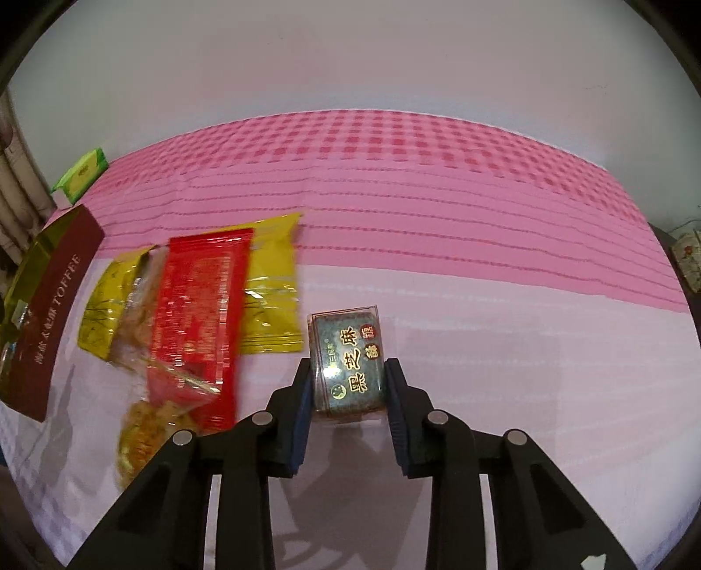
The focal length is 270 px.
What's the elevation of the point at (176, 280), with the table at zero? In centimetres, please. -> 2.8 cm.
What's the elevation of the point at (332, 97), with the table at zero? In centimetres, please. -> 2.1 cm.
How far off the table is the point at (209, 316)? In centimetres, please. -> 2.3 cm.
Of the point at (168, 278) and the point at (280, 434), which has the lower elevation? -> The point at (168, 278).
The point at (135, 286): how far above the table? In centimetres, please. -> 2.0 cm.
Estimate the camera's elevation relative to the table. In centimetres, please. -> 12.9 cm.
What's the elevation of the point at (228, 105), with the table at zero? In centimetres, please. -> 3.1 cm.
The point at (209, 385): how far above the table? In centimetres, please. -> 1.6 cm.
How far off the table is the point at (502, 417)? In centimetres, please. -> 0.0 cm.
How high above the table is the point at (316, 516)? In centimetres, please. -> 0.0 cm.
